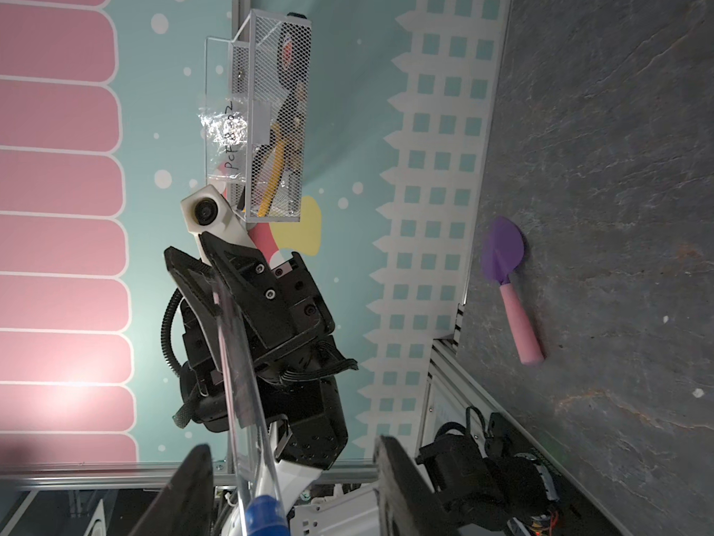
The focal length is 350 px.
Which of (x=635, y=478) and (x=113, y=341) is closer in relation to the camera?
(x=635, y=478)

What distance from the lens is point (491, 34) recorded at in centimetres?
68.1

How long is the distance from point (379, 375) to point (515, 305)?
0.34m

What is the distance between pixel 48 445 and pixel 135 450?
0.18 meters

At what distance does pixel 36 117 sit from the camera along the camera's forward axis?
1.666 ft

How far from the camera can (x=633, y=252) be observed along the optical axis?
411mm

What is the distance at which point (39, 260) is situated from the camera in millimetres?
553

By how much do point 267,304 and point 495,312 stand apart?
0.48 meters

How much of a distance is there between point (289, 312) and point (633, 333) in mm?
362

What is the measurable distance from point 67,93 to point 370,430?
0.84m

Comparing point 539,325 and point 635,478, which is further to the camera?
point 539,325

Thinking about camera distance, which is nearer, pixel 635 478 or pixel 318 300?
pixel 318 300

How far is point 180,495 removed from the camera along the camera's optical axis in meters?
0.07

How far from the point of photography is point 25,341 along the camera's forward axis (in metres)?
0.57

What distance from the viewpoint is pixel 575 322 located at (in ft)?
1.54

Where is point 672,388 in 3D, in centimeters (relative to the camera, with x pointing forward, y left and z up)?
(37.4, -27.4, -10.1)

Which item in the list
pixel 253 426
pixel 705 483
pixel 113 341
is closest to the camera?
pixel 253 426

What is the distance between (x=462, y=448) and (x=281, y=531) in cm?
41.5

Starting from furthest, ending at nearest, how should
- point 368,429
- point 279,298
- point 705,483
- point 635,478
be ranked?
1. point 368,429
2. point 635,478
3. point 705,483
4. point 279,298

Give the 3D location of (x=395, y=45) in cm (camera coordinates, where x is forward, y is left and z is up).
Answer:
(64.1, -6.1, 36.1)

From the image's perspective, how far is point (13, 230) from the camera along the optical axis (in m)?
0.53

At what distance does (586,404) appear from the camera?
452 millimetres

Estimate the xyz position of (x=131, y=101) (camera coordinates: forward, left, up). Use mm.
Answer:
(543, 383, 264)
